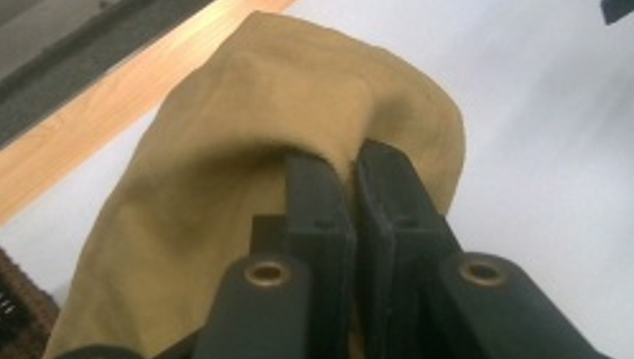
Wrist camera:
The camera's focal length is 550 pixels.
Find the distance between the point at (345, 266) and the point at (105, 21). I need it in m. That's roughly 1.665 m.
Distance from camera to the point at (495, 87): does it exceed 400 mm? Yes
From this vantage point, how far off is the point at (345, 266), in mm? 81 mm, roughly.
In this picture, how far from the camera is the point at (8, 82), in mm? It's roughly 1407 mm from the lens.
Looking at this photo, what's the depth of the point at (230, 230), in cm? Close to 11.8 cm.
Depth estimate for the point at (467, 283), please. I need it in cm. I'd estimate 7.1 cm.
